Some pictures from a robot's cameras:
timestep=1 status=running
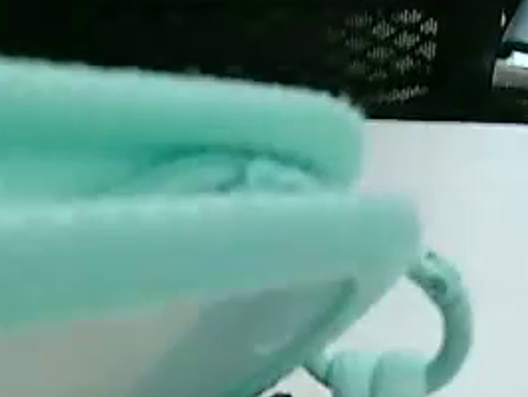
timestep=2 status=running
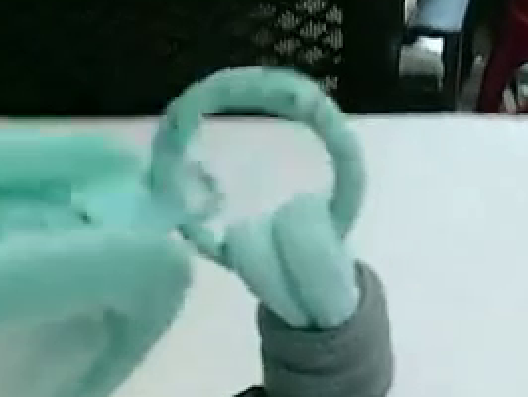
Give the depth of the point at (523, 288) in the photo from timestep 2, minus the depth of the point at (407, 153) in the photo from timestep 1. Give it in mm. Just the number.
-56

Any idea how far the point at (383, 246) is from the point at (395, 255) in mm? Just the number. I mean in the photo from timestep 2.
6

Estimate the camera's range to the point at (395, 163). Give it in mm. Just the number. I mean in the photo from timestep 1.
382

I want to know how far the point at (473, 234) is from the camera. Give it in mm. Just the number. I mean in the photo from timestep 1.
347

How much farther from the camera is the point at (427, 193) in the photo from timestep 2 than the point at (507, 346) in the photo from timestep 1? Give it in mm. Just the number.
67

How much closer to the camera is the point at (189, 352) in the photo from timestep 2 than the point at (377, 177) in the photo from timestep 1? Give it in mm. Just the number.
57

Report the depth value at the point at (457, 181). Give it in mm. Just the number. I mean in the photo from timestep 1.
371

